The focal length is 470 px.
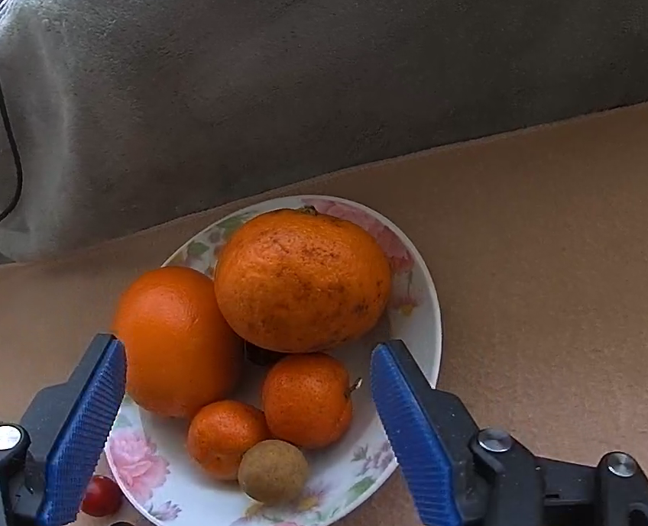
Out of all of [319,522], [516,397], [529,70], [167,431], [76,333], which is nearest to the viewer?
[319,522]

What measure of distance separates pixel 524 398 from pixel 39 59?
0.28 meters

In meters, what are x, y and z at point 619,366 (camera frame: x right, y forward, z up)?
(0.120, 0.159, -0.043)

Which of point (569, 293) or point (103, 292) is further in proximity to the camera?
point (103, 292)

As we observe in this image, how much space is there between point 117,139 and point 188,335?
11.7 cm

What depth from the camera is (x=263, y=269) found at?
161 millimetres

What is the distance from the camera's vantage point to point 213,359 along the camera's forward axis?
198 mm

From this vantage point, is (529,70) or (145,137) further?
(145,137)

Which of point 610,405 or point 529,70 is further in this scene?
point 529,70

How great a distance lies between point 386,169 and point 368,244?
93 mm

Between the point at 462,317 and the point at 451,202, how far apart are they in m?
0.06

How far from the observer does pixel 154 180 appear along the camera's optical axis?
262 millimetres

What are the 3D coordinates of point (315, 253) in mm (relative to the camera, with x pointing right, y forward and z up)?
(-3, 162, 3)

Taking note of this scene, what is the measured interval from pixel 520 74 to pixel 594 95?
0.04 m

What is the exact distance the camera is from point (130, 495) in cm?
18.6

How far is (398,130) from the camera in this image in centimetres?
23.5

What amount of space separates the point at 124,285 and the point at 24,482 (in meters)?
0.27

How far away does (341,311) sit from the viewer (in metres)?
0.17

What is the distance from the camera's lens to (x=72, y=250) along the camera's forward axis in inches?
13.28

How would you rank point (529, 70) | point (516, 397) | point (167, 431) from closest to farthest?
1. point (516, 397)
2. point (529, 70)
3. point (167, 431)

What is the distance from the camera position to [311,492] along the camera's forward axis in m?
0.17

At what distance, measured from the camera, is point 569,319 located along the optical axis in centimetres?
17.9

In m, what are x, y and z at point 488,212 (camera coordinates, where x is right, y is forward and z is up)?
(0.080, 0.218, 0.023)
